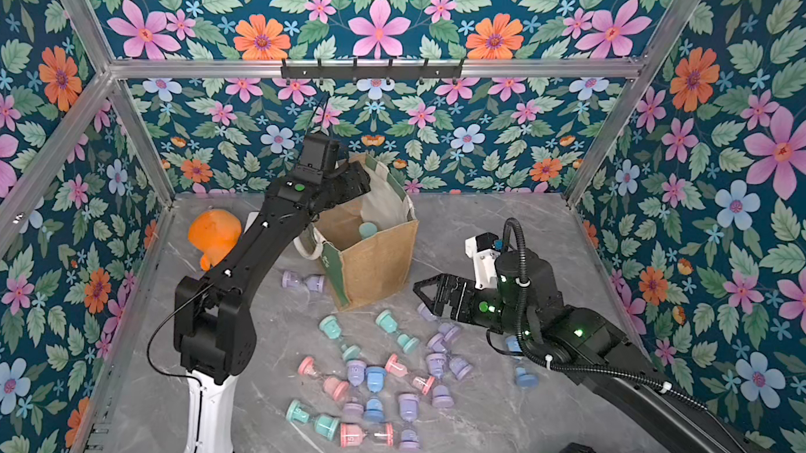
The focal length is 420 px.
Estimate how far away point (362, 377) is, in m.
0.873
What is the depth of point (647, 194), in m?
0.971
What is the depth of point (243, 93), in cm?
101.7
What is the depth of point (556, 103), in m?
1.045
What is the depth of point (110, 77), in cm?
94.7
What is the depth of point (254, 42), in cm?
91.8
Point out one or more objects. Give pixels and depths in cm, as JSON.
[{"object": "purple hourglass", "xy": [355, 369], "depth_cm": 87.0}, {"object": "teal hourglass near bag", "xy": [350, 353], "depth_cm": 89.1}, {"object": "blue hourglass", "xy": [375, 375], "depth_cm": 87.7}, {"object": "black hook rail", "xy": [391, 72], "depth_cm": 93.4}, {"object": "teal hourglass", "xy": [385, 318], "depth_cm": 95.2}, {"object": "purple hourglass right pair", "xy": [461, 369], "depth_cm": 87.2}]
